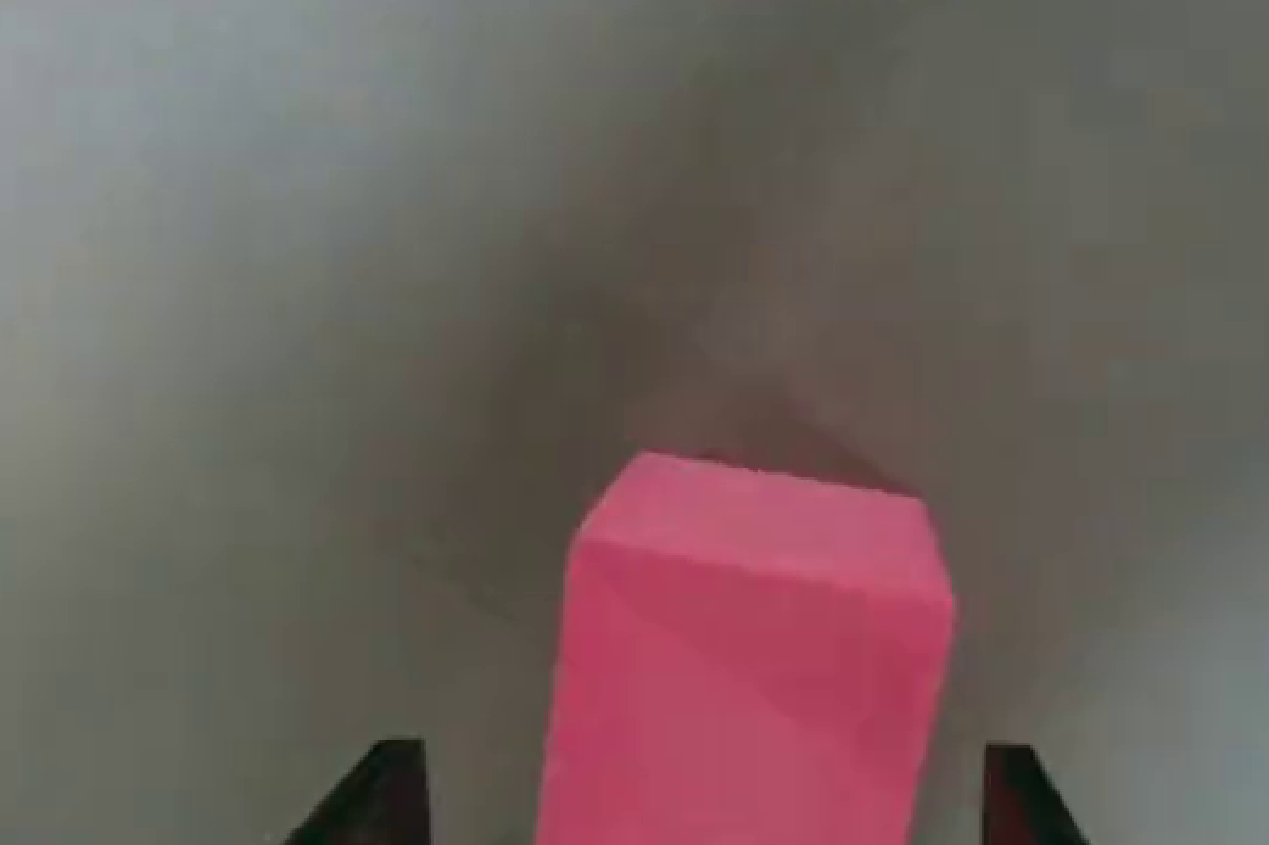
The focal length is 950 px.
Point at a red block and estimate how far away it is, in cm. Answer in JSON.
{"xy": [761, 619], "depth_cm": 13.3}
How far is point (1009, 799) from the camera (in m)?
0.122
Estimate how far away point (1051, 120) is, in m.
0.175
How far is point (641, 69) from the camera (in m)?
0.179
